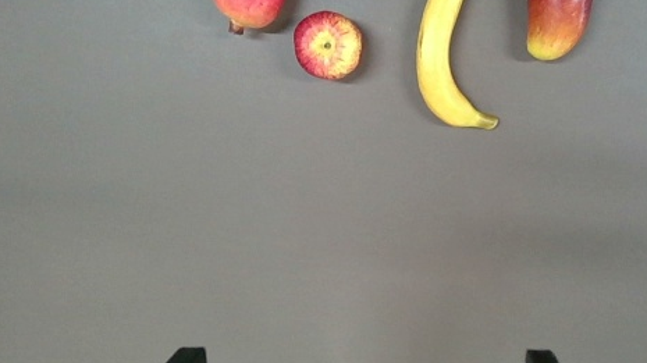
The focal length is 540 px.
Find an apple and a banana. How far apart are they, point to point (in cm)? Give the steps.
Apple: at (326, 35), depth ≈ 56.4 cm
Banana: at (448, 105), depth ≈ 59.9 cm
Difference in the image plane ≈ 14.8 cm
Depth difference = 59.9 - 56.4 = 3.5 cm
Distance = √(difference in the image plane² + depth difference²) = √(14.8² + 3.5²) = 15.2 cm
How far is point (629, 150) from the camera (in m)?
0.63
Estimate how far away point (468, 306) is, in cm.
68.2
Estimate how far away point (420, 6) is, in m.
0.61
